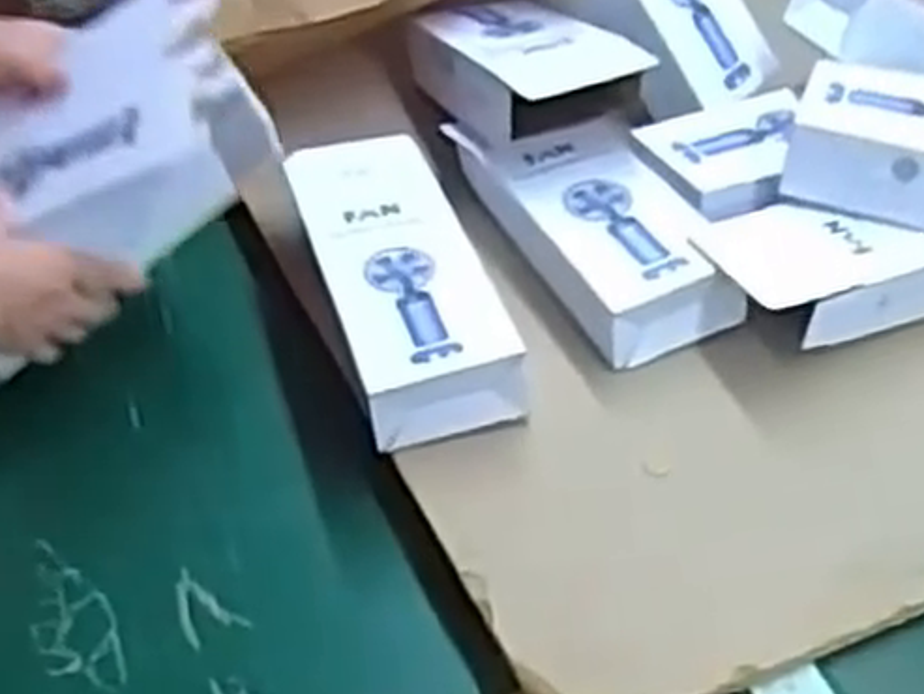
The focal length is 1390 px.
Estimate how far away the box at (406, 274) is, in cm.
90.5
